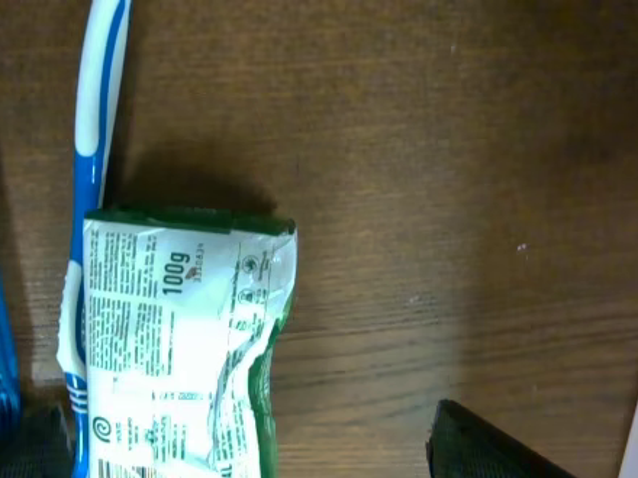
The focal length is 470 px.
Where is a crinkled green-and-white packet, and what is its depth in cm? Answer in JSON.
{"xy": [189, 268], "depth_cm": 11.7}
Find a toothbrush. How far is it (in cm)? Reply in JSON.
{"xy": [99, 29], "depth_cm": 12.4}
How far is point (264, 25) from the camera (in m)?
0.130
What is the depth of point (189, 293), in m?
0.118
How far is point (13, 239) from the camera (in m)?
0.148
